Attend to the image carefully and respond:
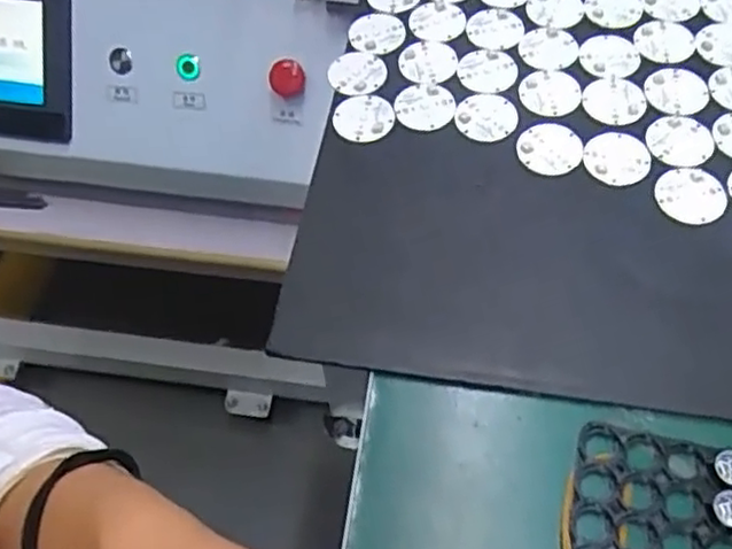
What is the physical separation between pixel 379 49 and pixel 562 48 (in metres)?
0.123

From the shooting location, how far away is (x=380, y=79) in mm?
507

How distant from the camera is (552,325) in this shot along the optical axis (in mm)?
415

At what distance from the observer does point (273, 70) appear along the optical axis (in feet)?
2.016

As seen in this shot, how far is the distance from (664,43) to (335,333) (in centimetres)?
30.4

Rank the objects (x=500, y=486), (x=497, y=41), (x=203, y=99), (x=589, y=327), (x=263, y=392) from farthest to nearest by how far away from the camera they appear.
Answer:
(x=263, y=392), (x=203, y=99), (x=497, y=41), (x=589, y=327), (x=500, y=486)

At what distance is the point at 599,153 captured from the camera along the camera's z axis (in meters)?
0.462

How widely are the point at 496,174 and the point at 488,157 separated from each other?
0.041ft

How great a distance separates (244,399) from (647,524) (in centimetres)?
76.3

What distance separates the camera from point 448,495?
0.371 meters

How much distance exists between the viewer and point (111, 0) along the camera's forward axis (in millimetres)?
644

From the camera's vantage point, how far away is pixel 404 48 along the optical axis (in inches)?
20.42

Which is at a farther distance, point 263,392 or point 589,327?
point 263,392

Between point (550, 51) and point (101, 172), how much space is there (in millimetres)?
408

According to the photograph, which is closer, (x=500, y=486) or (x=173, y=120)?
(x=500, y=486)

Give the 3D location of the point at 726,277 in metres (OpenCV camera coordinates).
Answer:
(0.199, 0.002, 0.420)

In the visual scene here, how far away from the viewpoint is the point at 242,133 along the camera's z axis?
651 mm

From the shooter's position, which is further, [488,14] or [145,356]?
[145,356]

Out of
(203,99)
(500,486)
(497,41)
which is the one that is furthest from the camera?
(203,99)

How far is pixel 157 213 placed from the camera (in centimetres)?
76.8

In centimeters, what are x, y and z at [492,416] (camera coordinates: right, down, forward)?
(6.5, 7.2, 39.0)

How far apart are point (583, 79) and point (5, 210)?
1.894ft

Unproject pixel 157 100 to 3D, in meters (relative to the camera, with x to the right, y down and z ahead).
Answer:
(-0.179, -0.150, 0.656)
